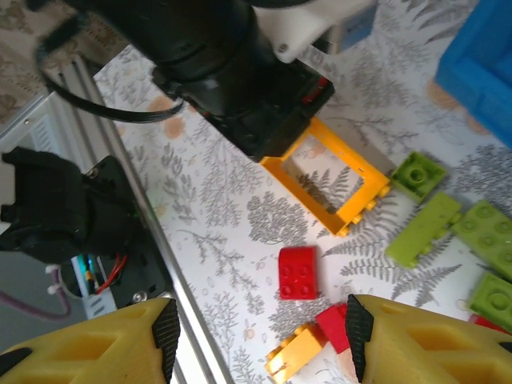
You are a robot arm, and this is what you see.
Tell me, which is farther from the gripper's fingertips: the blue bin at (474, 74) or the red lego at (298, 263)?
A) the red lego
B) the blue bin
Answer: B)
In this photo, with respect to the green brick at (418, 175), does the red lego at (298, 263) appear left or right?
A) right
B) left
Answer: B)
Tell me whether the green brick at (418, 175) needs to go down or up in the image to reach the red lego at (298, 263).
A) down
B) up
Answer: A)
